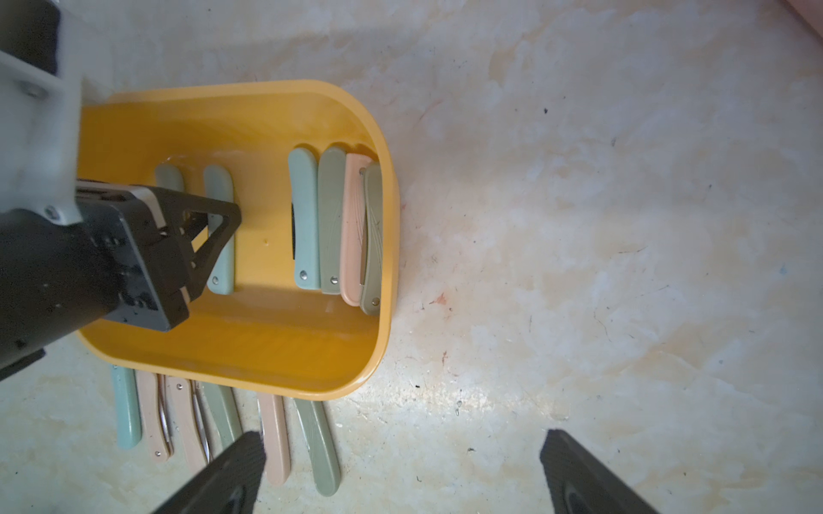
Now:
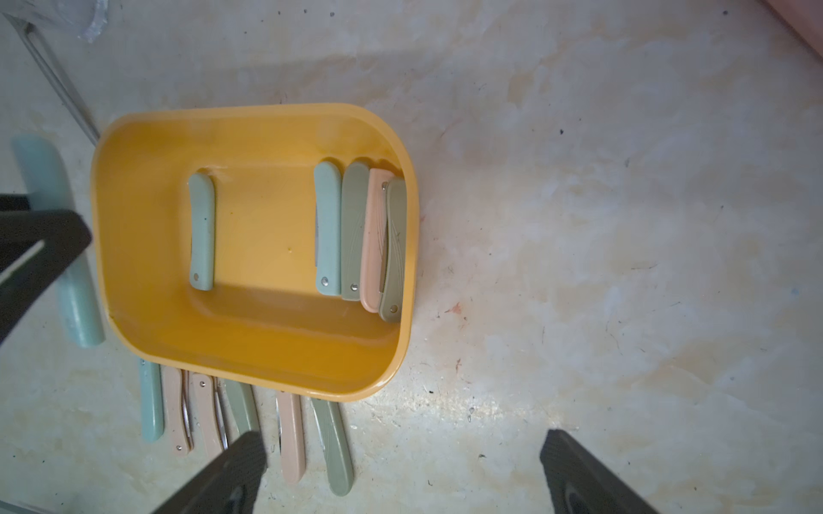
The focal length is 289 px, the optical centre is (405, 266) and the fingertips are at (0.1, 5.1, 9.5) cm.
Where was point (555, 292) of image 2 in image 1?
[542, 279]
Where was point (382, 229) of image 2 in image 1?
[361, 218]
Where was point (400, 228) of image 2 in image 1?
[379, 217]
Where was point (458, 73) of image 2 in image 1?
[437, 50]
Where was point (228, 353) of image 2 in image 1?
[205, 354]
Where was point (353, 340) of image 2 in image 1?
[336, 335]
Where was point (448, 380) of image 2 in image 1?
[434, 373]
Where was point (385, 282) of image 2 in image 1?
[366, 273]
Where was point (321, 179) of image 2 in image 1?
[296, 167]
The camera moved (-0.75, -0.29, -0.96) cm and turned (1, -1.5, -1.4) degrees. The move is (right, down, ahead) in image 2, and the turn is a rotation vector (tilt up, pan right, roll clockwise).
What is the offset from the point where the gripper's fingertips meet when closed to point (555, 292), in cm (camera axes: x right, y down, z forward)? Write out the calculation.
In image 1: (542, 279)
Lens distortion: small
Without the rotation = (542, 279) rotated by (-1, 1.5, 1.4) degrees = (551, 288)
Shift in x = 551 − 555 = -4 px, too small to triangulate
Estimated depth ≈ 20.2 cm
Right of the camera = (x − centre x) × depth ÷ focal length = (555 − 405) × 20.2 ÷ 289 = 10.5 cm
Down from the camera = (y − centre y) × depth ÷ focal length = (292 − 266) × 20.2 ÷ 289 = 1.8 cm
Offset = (right, down, depth) − fingertips = (10.5, 1.8, 20.2) − (0.1, 5.1, 9.5) = (10.4, -3.3, 10.7) cm
Between the fingers? no
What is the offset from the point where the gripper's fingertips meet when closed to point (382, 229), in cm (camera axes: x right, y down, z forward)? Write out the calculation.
In image 1: (361, 218)
Lens distortion: small, but non-square pixels can throw off triangulation
Estimated depth ≈ 21.0 cm
Right of the camera ≈ -1.7 cm
Down from the camera ≈ -2.5 cm
Offset = (right, down, depth) − fingertips = (-1.7, -2.5, 21.0) − (0.1, 5.1, 9.5) = (-1.8, -7.6, 11.5) cm
Between the fingers? no
